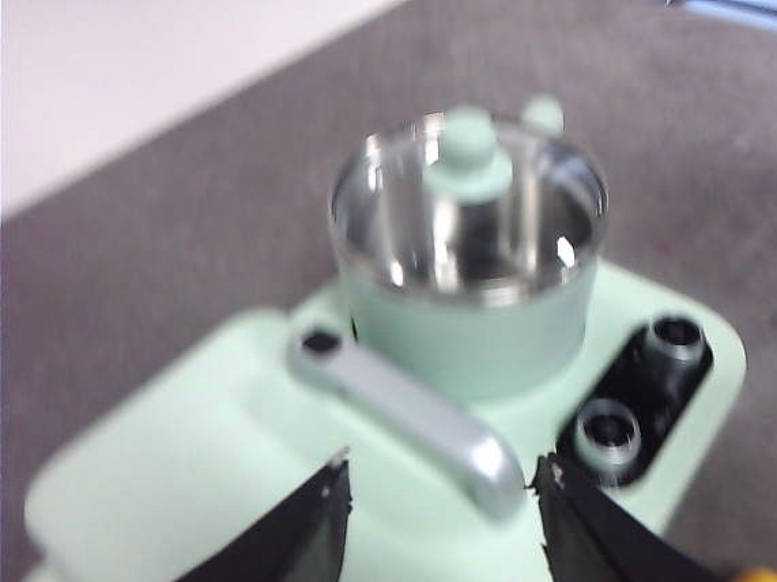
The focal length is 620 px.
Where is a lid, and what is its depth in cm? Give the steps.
Position in the image: (491, 180)
Edges: (331, 225), (605, 190)
Apparent size = √((605 − 331)² + (225 − 190)²) = 276 px
Actual size ≈ 15.4 cm
Distance from the camera = focal length × actual size ÷ apparent size = 620 × 15.4 ÷ 276 = 34.6 cm
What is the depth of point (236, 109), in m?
0.718
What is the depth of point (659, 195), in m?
0.585
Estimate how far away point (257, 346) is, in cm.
36.0
